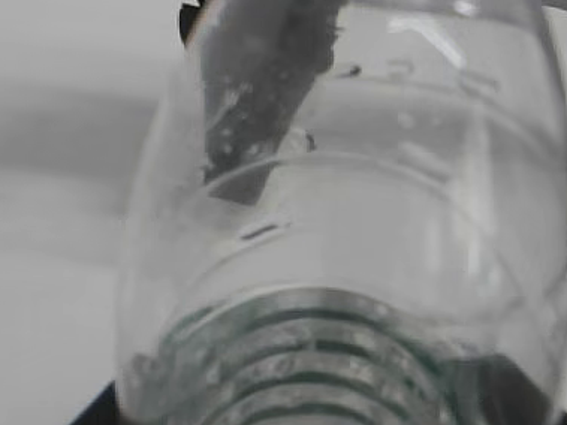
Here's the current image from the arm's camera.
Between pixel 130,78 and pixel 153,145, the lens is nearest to pixel 153,145.
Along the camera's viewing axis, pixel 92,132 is 37.4 centimetres out.
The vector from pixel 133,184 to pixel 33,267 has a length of 7.0 centimetres.
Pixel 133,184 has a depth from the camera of 33.3 centimetres.
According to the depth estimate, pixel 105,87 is 42.3 centimetres from the camera.
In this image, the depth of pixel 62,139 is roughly 36.5 centimetres.
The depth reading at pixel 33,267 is 27.6 centimetres.
